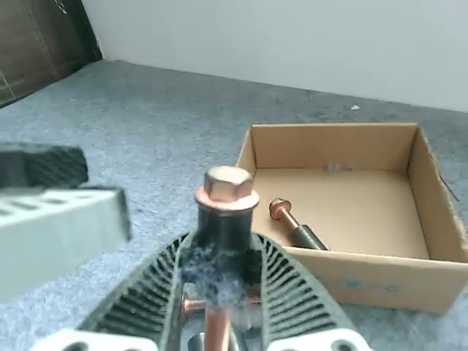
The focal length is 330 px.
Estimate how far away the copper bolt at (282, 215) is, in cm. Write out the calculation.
Actual size ≈ 2.5 cm
Edges: (276, 199), (287, 226)
Size in the image = √((287 − 276)² + (226 − 199)²) = 29 px
Distance from the camera = focal length × actual size / size in the image = 330 × 2.5 / 29 = 28.4 cm
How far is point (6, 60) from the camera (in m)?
0.635
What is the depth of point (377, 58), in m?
0.411
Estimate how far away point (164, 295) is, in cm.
9.1
